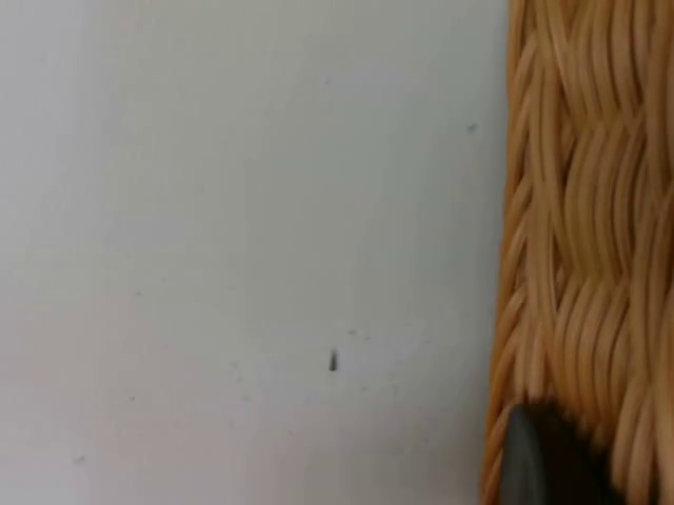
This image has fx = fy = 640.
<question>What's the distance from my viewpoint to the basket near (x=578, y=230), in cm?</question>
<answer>13.3</answer>
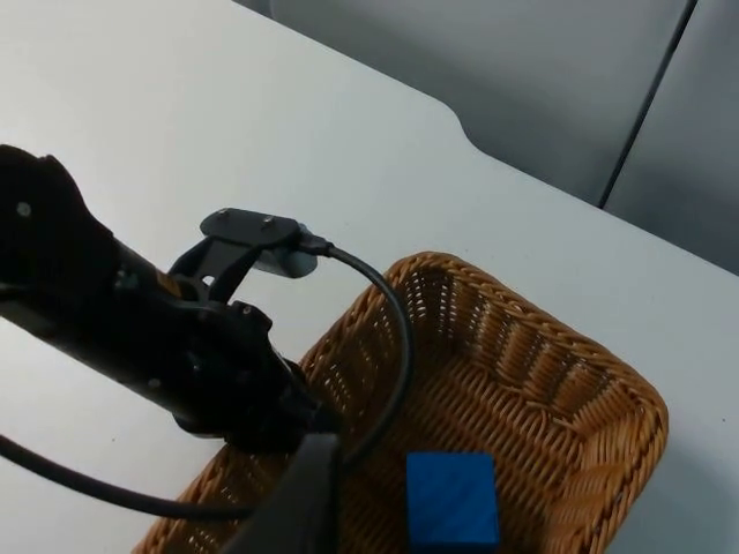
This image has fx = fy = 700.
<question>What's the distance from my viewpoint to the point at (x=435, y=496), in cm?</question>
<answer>36.7</answer>
